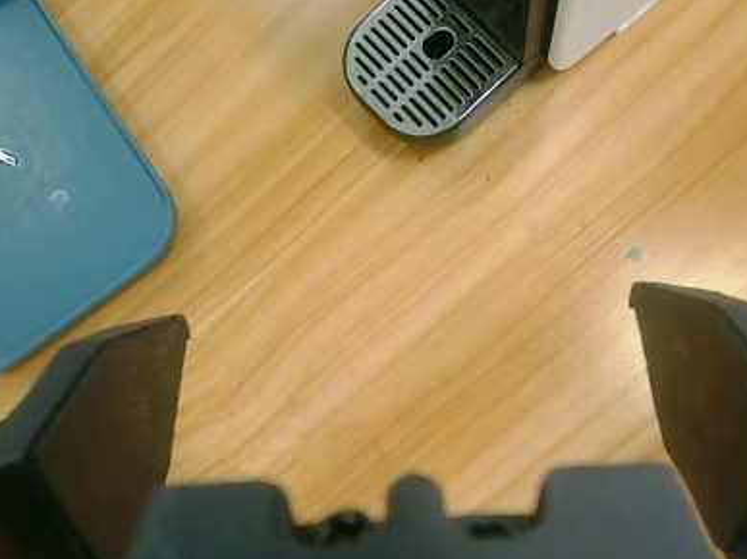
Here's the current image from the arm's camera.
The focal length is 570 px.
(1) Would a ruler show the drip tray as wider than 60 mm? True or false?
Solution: True
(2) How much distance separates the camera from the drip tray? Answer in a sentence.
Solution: The depth of the drip tray is 318 mm.
